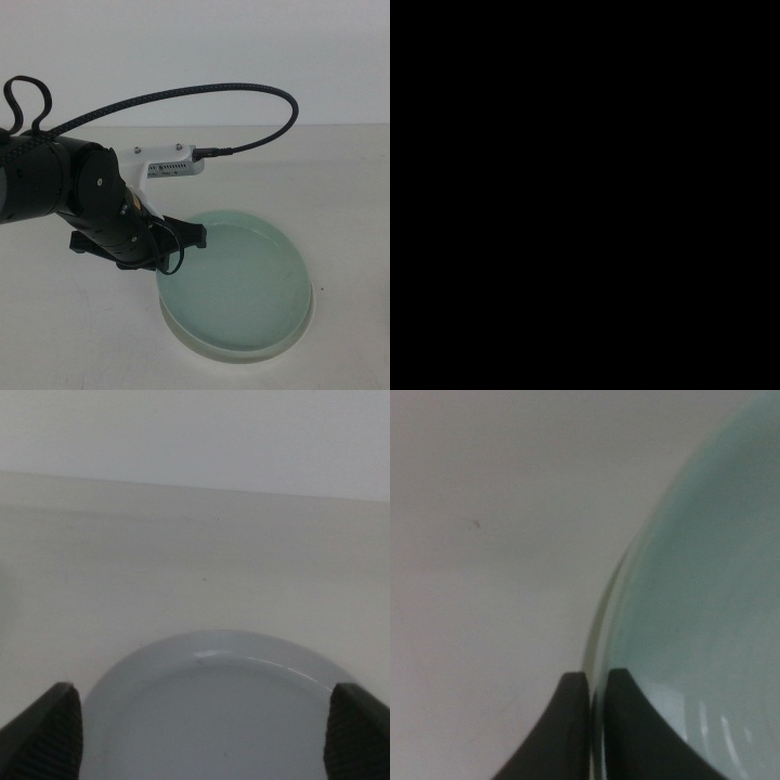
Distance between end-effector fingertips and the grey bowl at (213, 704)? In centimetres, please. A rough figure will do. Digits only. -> 20
